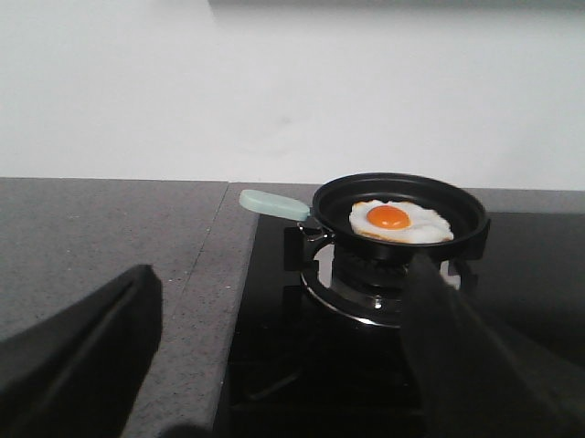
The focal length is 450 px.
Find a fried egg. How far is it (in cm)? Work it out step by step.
Location: (405, 223)
Endpoints: (349, 219), (448, 224)
Apparent span = sqrt((448 - 349)^2 + (224 - 219)^2) = 99 px
Physical span ≈ 9.7 cm
Distance = focal length * physical span / apparent span = 450 * 9.7 / 99 = 44.1 cm
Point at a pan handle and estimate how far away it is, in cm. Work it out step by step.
Location: (262, 203)
Endpoints: (239, 197), (309, 213)
Apparent span = sqrt((309 - 239)^2 + (213 - 197)^2) = 72 px
Physical span ≈ 6.3 cm
Distance = focal length * physical span / apparent span = 450 * 6.3 / 72 = 39.4 cm
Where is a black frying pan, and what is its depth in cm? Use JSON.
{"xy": [334, 198], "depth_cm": 49.3}
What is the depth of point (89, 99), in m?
0.686
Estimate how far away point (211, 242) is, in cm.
55.3
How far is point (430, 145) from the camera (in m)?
0.710
